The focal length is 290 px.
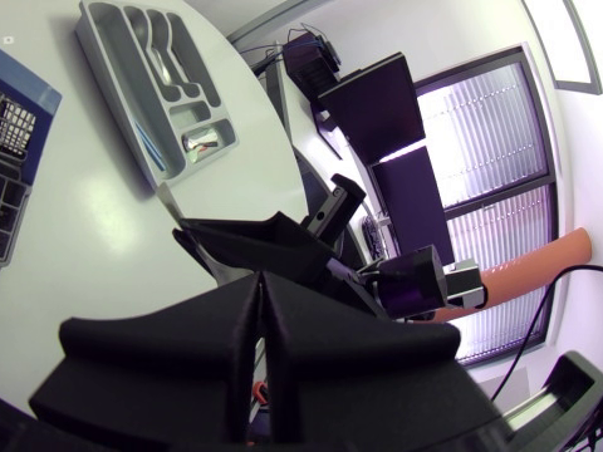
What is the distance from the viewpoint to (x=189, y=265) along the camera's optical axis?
0.420 m

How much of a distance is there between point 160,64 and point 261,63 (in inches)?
41.59

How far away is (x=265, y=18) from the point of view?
2.473 feet

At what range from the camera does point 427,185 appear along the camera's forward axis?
66.86 inches

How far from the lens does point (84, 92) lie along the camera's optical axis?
29.5cm

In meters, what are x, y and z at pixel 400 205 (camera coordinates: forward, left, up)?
(1.809, -0.657, 0.128)

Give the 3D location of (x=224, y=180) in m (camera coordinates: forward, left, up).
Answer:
(0.567, 0.159, 0.094)

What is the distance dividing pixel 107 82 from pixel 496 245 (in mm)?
3285

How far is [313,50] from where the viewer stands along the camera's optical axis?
46.44 inches

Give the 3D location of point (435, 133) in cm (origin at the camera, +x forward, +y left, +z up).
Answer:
(226.0, -122.3, 78.9)

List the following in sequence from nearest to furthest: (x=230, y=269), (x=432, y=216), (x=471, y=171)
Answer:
(x=230, y=269) → (x=432, y=216) → (x=471, y=171)

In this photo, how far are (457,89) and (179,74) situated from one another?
7.924ft

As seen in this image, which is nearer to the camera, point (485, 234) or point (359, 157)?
point (359, 157)

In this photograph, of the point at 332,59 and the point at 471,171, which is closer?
the point at 332,59

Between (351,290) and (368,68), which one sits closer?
(351,290)

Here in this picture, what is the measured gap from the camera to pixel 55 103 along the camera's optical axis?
0.311ft

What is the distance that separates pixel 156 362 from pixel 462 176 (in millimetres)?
2841

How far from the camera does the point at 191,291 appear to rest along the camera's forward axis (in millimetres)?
408

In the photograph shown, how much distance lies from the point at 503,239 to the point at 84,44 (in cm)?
335.3

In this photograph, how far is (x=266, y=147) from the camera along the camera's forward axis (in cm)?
79.8

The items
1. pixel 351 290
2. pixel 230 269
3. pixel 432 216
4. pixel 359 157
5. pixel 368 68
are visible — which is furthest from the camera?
pixel 432 216

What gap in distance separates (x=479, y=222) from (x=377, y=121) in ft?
6.072

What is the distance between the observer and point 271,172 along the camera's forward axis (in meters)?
0.779
